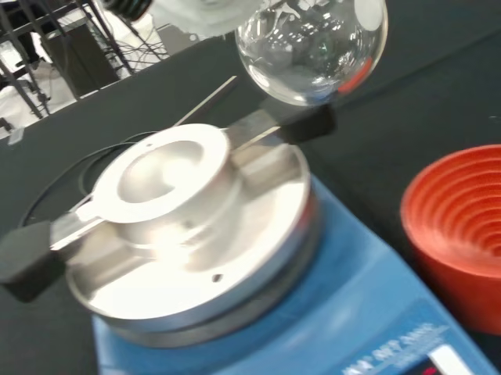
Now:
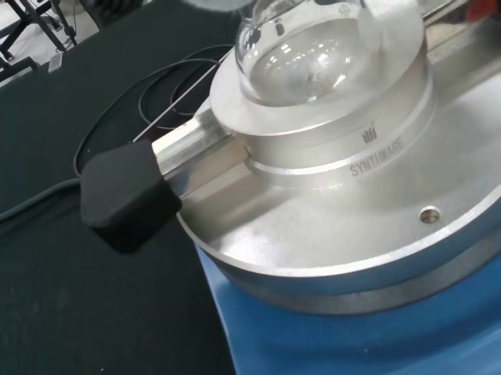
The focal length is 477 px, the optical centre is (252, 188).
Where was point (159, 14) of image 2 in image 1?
[110, 99]
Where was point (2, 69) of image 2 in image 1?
out of view
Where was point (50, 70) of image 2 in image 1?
[10, 143]
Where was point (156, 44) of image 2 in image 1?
[104, 126]
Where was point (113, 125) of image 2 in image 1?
[57, 195]
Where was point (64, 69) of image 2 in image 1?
[22, 143]
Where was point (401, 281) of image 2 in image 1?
[205, 322]
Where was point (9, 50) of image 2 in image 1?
out of view
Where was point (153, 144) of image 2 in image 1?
[52, 223]
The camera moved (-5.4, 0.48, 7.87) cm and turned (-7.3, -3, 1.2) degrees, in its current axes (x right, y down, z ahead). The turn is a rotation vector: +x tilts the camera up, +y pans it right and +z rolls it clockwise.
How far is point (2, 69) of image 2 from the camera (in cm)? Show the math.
Match in image 1: out of view, so can't triangulate
Estimated depth ≈ 302.8 cm
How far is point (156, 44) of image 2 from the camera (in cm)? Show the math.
Match in image 1: (104, 126)
Lens distortion: small
Corrected for the turn = (104, 126) rotated by (7.3, 3, -1.2) degrees = (126, 67)
Shift in x = 126 - 156 = -30 px
Pixels from centre = 126 - 252 = -126 px
Depth = (focal length * move right - pixels from centre * move ahead) / shift = (477 * (-5.4) - (-126) * 7.87) / (-30) = (-2575.8 - (-991.62)) / (-30) = -1584.18 / (-30) = 52.8 cm
